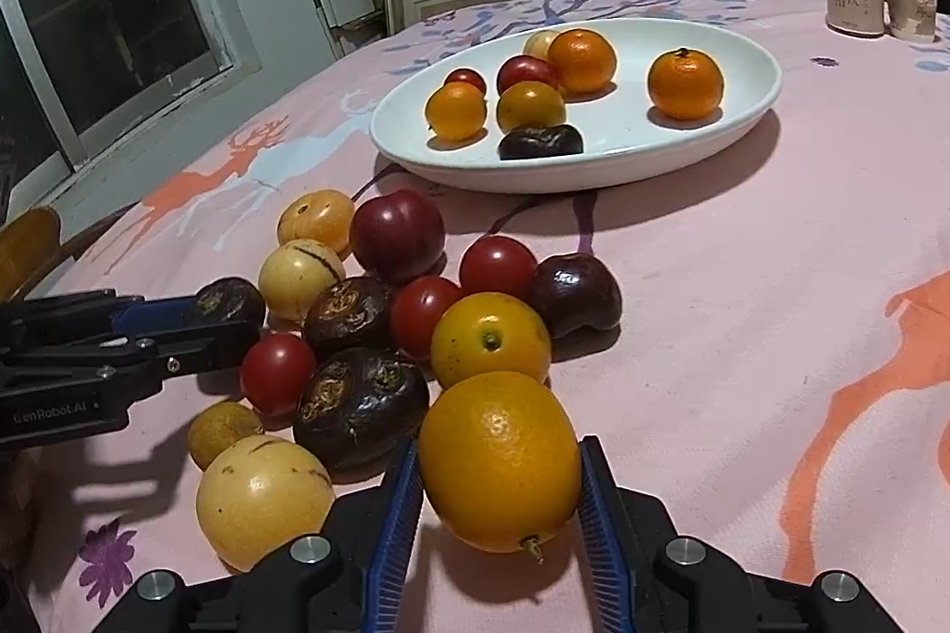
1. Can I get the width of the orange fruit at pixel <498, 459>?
About 3.4 centimetres
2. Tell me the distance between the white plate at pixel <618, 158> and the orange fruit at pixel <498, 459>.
About 15.0 centimetres
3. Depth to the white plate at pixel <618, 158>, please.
About 20.8 centimetres
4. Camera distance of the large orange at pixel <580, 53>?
About 30.7 centimetres
